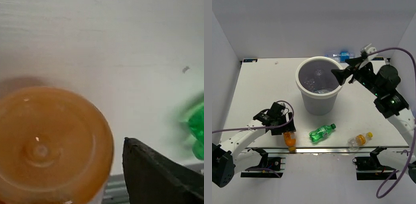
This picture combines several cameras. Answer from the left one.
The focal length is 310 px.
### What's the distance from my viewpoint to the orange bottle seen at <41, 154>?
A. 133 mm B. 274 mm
A.

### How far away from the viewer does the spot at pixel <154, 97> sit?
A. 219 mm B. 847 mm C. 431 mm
A.

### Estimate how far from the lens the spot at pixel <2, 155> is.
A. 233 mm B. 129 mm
B.

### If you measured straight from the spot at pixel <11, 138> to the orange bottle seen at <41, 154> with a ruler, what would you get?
15 mm

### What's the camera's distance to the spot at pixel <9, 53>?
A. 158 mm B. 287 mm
A.

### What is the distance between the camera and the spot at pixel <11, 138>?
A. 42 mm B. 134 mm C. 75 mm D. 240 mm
B.

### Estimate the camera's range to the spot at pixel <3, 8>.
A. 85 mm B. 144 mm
B.

